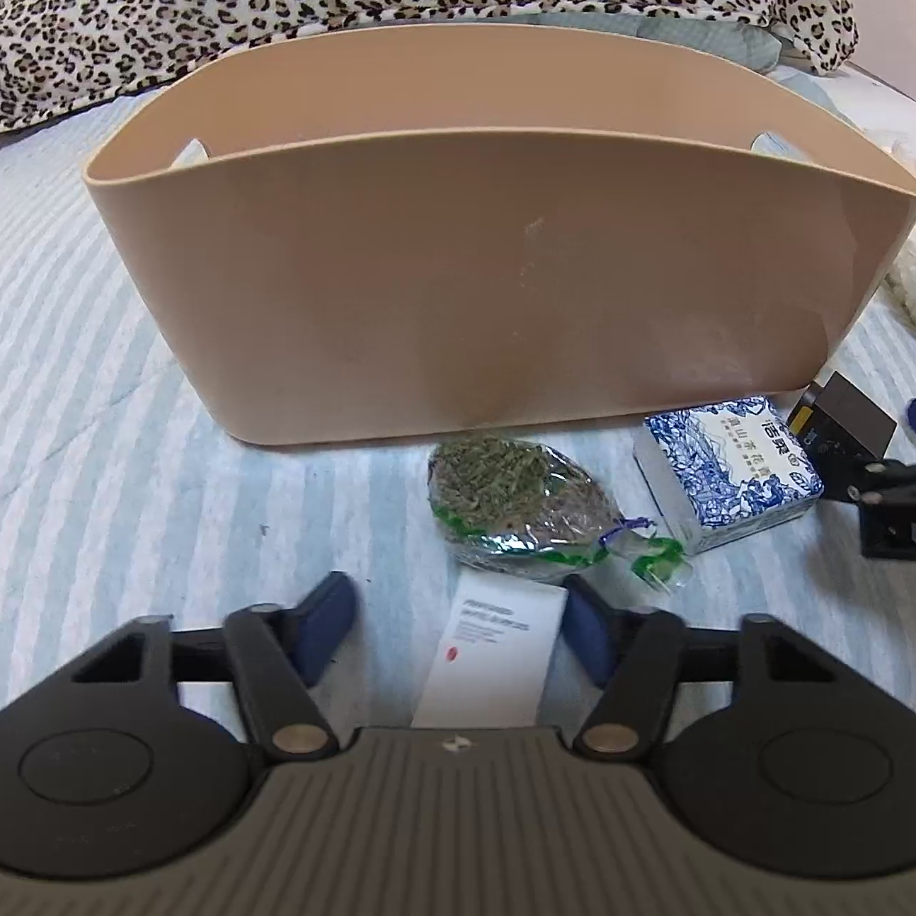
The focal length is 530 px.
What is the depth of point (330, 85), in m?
0.224
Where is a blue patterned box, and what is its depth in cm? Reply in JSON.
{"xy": [725, 470], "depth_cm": 16.0}
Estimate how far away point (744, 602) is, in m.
0.155
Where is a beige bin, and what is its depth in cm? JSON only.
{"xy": [426, 227], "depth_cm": 11.0}
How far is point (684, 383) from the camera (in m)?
0.175
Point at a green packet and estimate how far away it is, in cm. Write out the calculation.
Position in the image: (520, 508)
Endpoints: (545, 581), (571, 460)
Span in pixels = √((571 - 545)² + (581 - 460)²) = 124 px
Real span ≈ 3.5 cm
Depth = focal length · real span / span in pixels = 530 · 3.5 / 124 = 15.0 cm
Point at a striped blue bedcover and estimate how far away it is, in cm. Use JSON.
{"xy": [68, 492], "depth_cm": 16.6}
